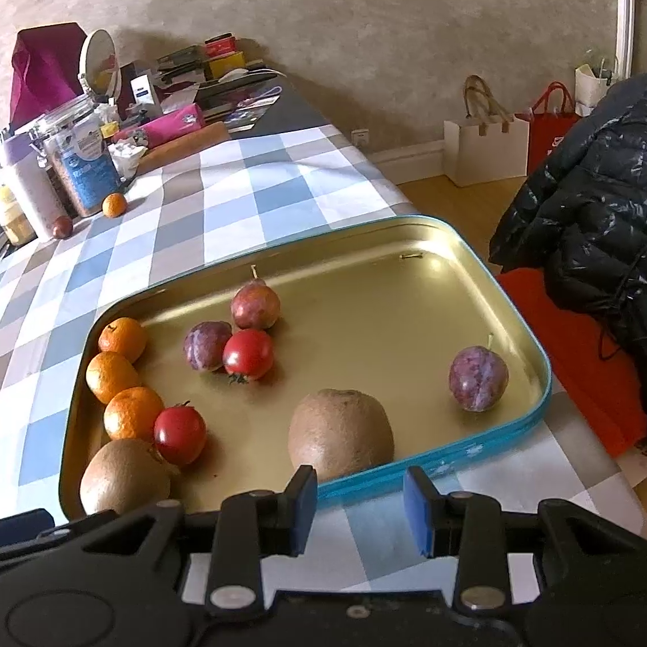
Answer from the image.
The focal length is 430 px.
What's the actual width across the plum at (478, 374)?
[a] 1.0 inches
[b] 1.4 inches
b
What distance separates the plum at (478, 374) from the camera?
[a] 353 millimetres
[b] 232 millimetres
b
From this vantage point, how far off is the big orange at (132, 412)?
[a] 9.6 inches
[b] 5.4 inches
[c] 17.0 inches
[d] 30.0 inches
a
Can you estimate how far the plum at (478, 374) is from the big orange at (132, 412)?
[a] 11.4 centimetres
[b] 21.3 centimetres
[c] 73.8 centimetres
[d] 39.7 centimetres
b
